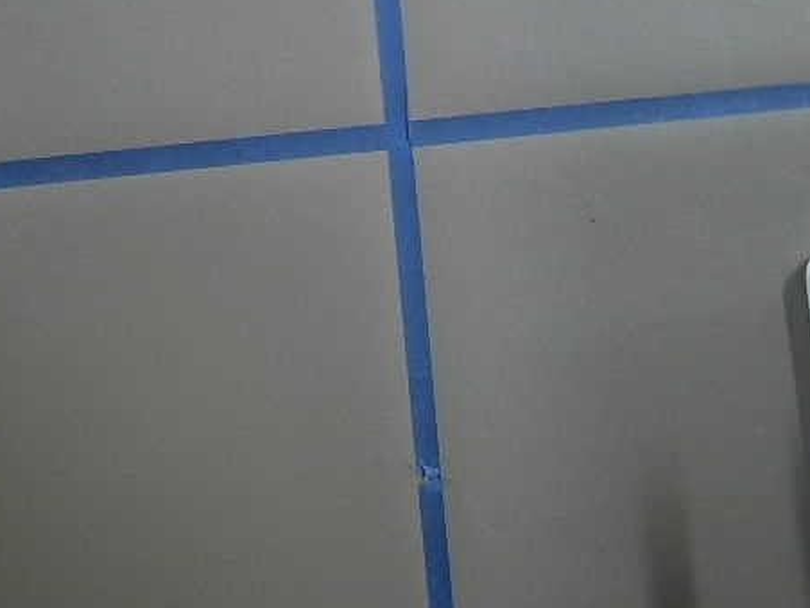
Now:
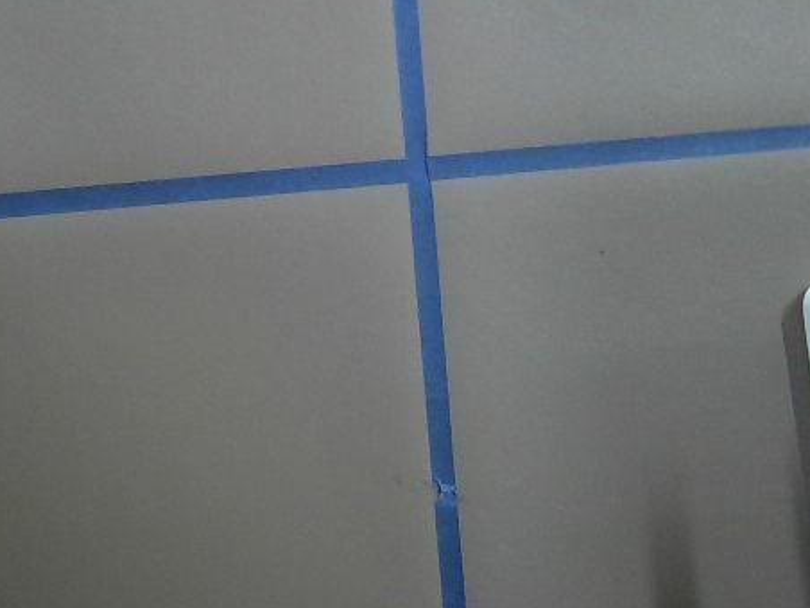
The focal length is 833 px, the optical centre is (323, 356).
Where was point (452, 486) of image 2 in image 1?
[437, 469]
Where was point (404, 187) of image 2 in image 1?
[383, 154]
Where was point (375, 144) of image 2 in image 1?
[352, 108]
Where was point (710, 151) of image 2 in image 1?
[709, 112]
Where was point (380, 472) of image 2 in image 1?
[362, 455]
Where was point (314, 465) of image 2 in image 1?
[292, 448]
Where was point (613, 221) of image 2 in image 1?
[606, 188]
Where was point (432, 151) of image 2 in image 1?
[413, 115]
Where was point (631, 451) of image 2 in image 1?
[624, 430]
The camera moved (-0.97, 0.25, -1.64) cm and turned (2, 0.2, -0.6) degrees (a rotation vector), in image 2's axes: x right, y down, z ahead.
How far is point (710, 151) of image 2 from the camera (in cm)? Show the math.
In image 1: (709, 112)
Lens distortion: small
Corrected for the turn = (709, 112) rotated by (-2, -0.2, 0.6) degrees = (704, 148)
Disparity in x = 704 − 710 = -6 px, too small to triangulate
Depth by eye ≈ 33.8 cm
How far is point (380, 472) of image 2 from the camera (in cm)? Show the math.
In image 1: (362, 455)
Lens distortion: small
Corrected for the turn = (362, 455) rotated by (-2, -0.2, 0.6) degrees = (358, 485)
Disparity in x = 358 − 380 = -22 px
Pixels from centre = 358 − 323 = 35 px
Depth = (focal length × move right − pixels from centre × move ahead) ÷ disparity = (833 × (-0.97) − 35 × (-1.64)) ÷ (-22) = (-808.01 − (-57.4)) ÷ (-22) = -750.61 ÷ (-22) = 34.1 cm
